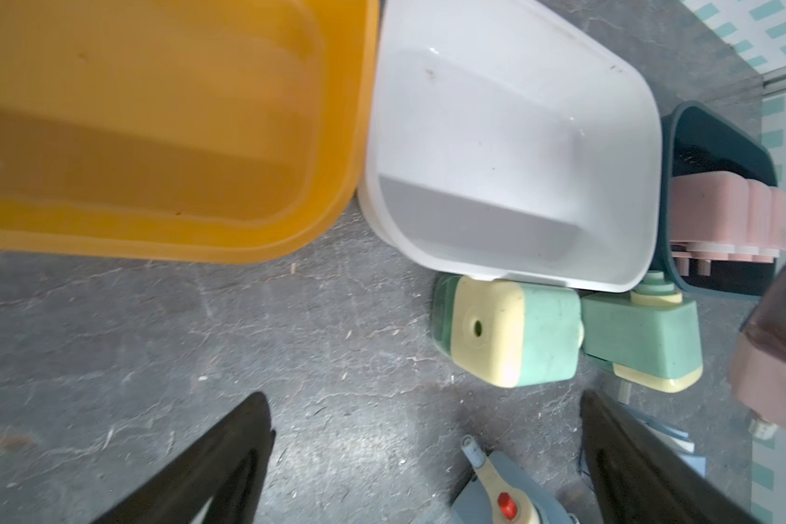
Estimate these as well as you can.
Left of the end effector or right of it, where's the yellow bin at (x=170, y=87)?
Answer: Left for the yellow bin at (x=170, y=87).
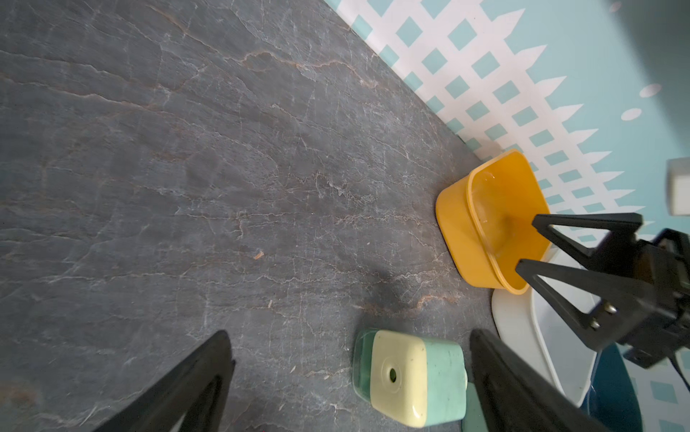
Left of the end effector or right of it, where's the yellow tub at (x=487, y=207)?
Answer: Right for the yellow tub at (x=487, y=207).
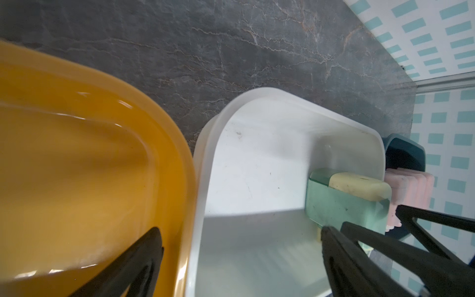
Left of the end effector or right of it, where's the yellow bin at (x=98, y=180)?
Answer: Left for the yellow bin at (x=98, y=180).
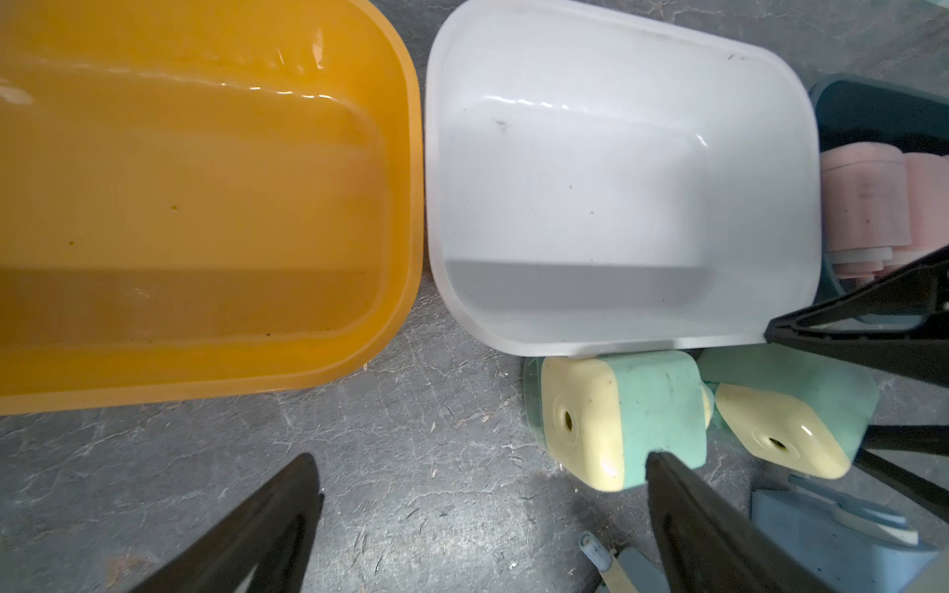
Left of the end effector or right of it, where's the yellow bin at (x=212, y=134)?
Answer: Left for the yellow bin at (x=212, y=134).
